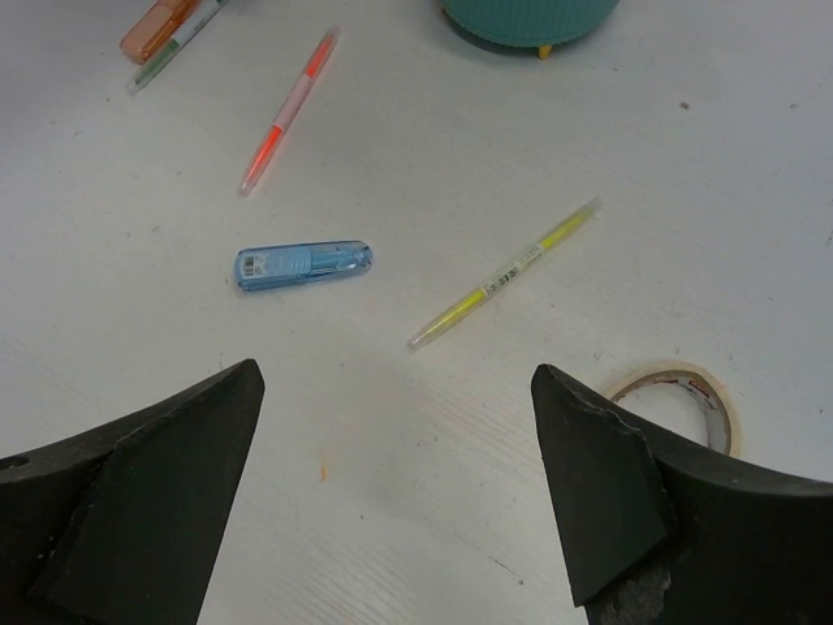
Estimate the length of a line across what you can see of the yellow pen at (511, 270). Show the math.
Real size ≈ 15.7 cm
Opposite edges: (412, 347), (601, 202)
Size in the image = √((601 − 412)² + (347 − 202)²) = 238 px
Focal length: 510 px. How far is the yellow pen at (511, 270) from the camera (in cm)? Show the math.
Depth = focal length × real size / size in the image = 510 × 15.7 / 238 = 33.6 cm
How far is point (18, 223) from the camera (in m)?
0.351
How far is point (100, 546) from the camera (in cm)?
7.6
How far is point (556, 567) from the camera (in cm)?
26.5
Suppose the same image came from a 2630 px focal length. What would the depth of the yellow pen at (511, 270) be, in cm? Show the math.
Depth = focal length × real size / size in the image = 2630 × 15.7 / 238 = 173.5 cm
